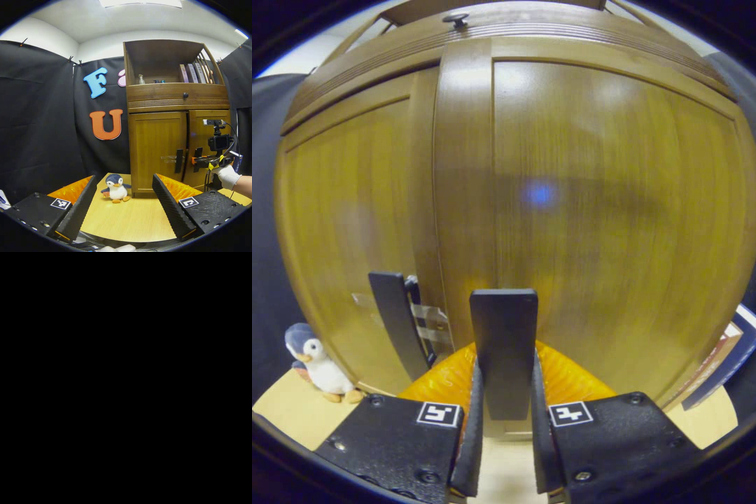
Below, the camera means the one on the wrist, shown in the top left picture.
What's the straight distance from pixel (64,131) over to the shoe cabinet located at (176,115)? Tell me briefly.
Straight-line distance, pixel (64,131) to the shoe cabinet located at (176,115): 85.3cm.
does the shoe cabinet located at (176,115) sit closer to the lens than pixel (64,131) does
Yes.
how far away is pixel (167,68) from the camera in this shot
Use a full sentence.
The estimated depth of pixel (167,68) from the camera is 80.2cm.
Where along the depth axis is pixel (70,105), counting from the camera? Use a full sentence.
Pixel (70,105) is at a depth of 93.4cm.
